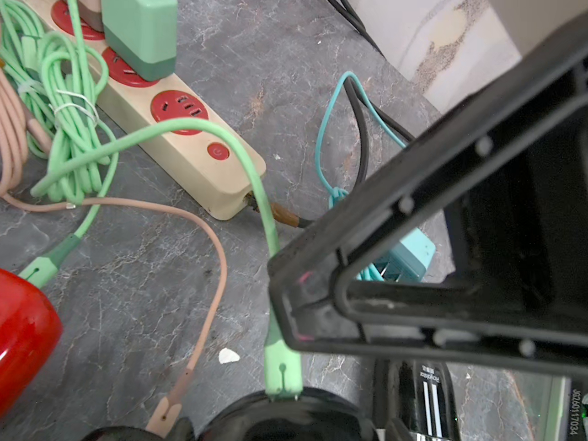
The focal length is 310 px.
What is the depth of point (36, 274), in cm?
15.0
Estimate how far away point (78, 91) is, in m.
0.17
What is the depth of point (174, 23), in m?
0.19
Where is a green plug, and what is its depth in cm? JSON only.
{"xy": [140, 17], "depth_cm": 17.4}
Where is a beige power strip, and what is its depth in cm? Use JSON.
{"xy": [201, 163], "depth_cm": 19.7}
